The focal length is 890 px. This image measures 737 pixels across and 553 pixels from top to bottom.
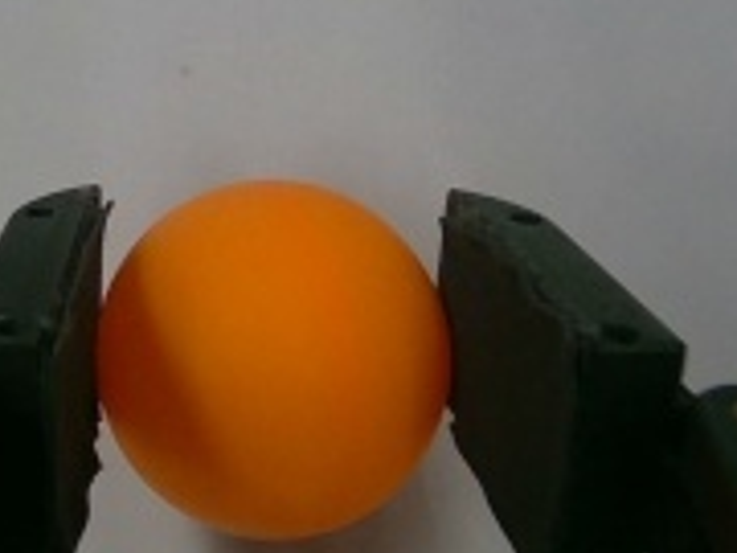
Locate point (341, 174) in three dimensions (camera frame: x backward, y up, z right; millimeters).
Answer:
(-138, 16, -4)

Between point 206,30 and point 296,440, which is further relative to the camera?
point 206,30

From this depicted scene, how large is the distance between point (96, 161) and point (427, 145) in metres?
0.052

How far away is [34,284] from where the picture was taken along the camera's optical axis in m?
0.072

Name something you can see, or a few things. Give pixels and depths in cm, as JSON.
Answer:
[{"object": "small orange ball", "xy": [276, 354], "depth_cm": 7.2}]

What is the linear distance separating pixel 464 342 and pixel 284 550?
5.0 cm

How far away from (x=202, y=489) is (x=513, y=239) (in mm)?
36

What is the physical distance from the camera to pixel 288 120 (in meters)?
0.139

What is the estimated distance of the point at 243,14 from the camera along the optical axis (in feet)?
0.470

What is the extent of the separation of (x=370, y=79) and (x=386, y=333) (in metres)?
0.074

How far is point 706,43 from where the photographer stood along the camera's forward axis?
5.86 inches

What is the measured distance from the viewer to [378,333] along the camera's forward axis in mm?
77

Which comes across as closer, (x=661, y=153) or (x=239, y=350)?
(x=239, y=350)

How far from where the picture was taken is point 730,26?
150 millimetres

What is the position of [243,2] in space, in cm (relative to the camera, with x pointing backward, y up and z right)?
(-14.4, 4.5, -2.0)

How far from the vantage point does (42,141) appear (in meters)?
0.134

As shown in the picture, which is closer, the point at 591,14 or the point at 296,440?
the point at 296,440

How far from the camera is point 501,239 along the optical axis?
87 mm
